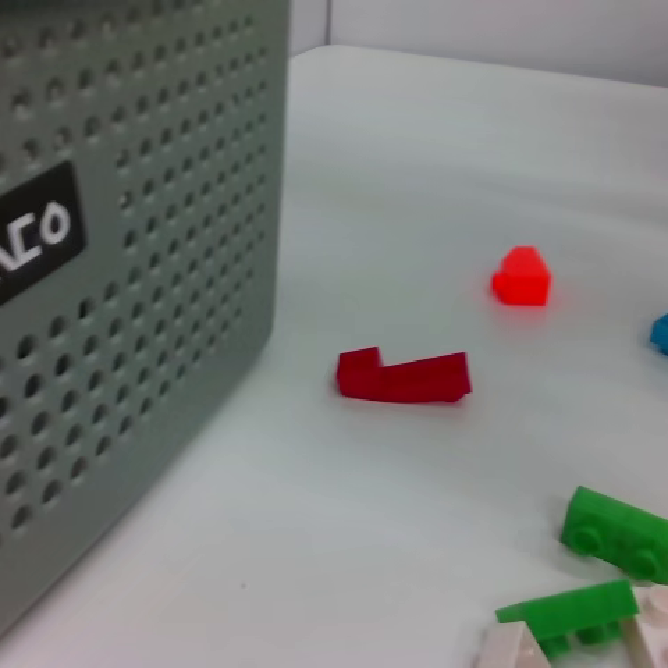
Measured across, the orange-red block at <522, 281> comes to 2.4 centimetres.
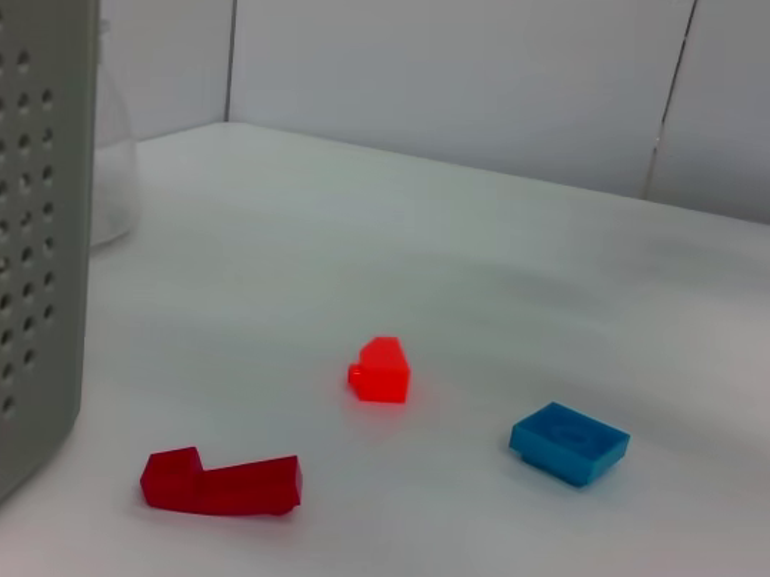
Measured across, the blue block at <562, 442> comes to 3.6 centimetres.
